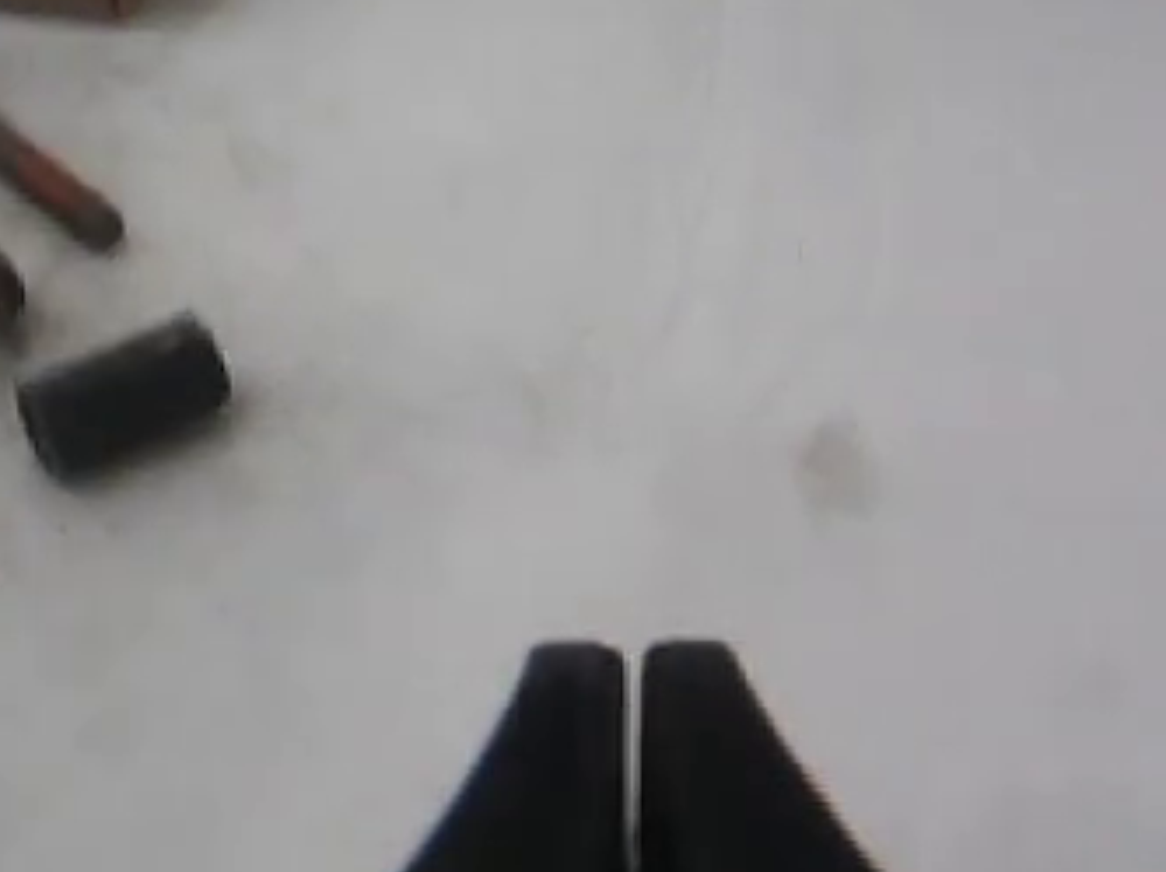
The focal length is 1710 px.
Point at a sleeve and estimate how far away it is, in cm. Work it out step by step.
Pixel: (127, 397)
Edges: (28, 440), (226, 361)
Span in the image = sqrt((226 - 28)^2 + (440 - 361)^2) = 213 px
True span ≈ 3.9 cm
Distance from the camera = focal length * true span / span in the image = 1710 * 3.9 / 213 = 31.3 cm
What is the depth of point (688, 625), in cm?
30.3
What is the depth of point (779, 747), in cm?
10.0
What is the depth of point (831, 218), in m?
0.39
